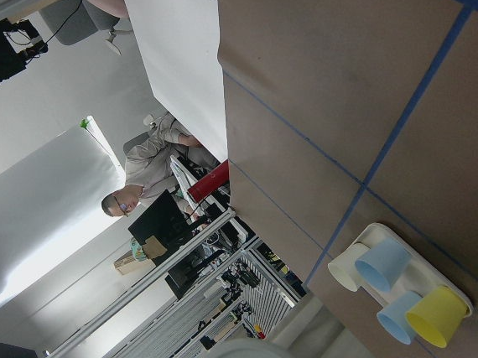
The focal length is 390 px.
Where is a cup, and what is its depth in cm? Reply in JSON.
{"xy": [383, 263], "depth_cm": 69.8}
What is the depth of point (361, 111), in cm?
60.0
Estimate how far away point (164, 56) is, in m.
1.441
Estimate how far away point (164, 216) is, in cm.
234.9
